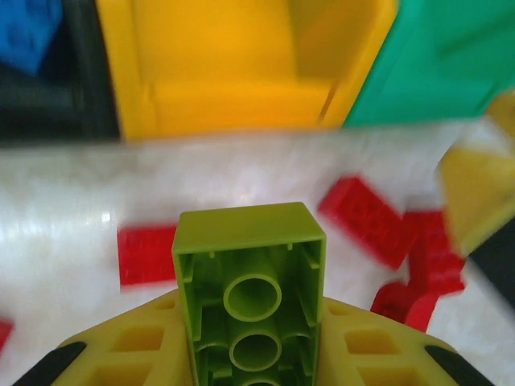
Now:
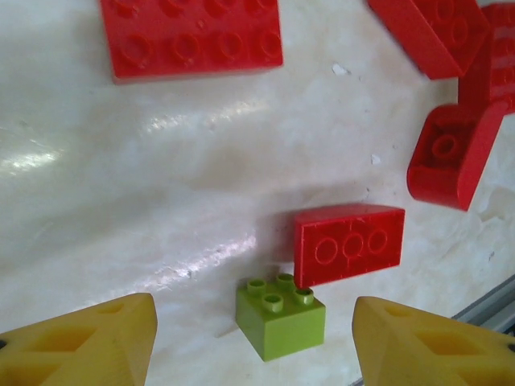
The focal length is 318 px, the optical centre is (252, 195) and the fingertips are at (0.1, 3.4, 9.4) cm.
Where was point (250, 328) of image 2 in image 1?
out of view
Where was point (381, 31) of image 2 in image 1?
[330, 231]
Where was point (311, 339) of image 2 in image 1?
out of view
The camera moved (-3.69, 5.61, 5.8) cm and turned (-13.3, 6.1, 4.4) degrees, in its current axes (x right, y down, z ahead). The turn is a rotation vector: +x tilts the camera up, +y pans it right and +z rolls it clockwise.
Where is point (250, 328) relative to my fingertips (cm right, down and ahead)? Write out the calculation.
In image 1: out of view, so can't triangulate
Estimated depth ≈ 14.4 cm
Right of the camera = (x − centre x) × depth / focal length = (250 − 252) × 14.4 / 318 = -0.1 cm
Down from the camera = (y − centre y) × depth / focal length = (328 − 195) × 14.4 / 318 = 6.0 cm
Offset = (right, down, depth) − fingertips = (-0.1, 6.0, 14.4) − (0.1, 3.4, 9.4) = (-0.2, 2.6, 5.0) cm
Would the fingertips close on that exact spot? no
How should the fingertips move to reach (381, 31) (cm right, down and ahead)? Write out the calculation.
In image 1: (330, 231)
Lens distortion: small
Without the rotation = (330, 231) rotated by (13.3, -6.1, -4.4) degrees = (295, 152)
Disparity in y = 152 − 31 = 121 px
Pixels from centre = 152 − 195 = -43 px
Depth = (focal length × move down − pixels from centre × move ahead) / disparity = (318 × 5.61 − (-43) × 5.8) / 121 = (1783.98 − (-249.4)) / 121 = 2033.38 / 121 = 16.8 cm
Right of the camera ≈ 6.9 cm
Down from the camera ≈ -8.8 cm
Offset = (right, down, depth) − fingertips = (6.9, -8.8, 16.8) − (0.1, 3.4, 9.4) = (6.8, -12.2, 7.4) cm
Would the fingertips close on that exact spot? no
